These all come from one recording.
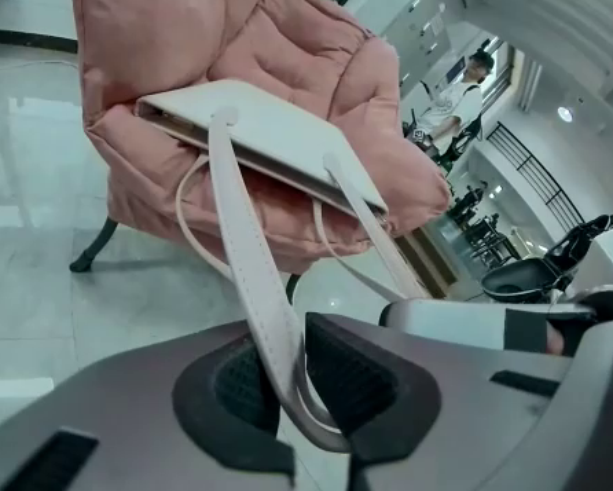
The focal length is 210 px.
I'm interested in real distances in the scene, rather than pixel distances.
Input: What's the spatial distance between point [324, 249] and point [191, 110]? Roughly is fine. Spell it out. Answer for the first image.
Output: Twenty-six centimetres.
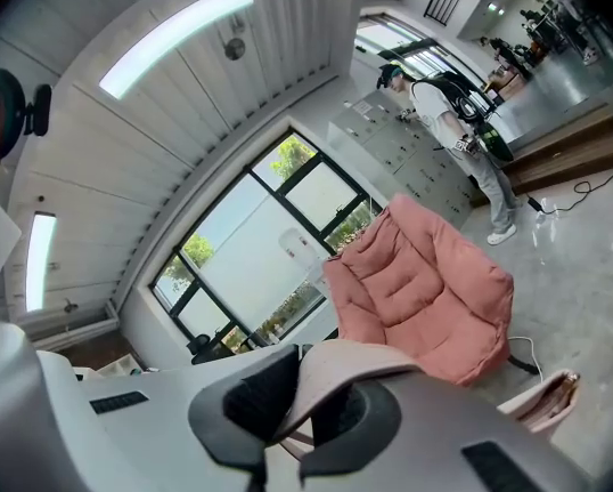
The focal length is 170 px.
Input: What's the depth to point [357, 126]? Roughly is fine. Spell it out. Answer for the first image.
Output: Forty-seven centimetres.
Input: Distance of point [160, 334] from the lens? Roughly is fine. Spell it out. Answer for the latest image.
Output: Two hundred four centimetres.
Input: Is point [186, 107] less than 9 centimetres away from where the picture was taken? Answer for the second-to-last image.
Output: No.
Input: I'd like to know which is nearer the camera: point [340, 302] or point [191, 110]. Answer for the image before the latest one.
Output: Point [191, 110].
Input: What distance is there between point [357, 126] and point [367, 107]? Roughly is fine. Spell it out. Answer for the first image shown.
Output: Nine centimetres.
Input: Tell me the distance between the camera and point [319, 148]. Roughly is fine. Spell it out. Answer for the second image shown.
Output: Two hundred forty-two centimetres.
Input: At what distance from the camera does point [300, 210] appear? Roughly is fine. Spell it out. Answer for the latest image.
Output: Two hundred forty-four centimetres.
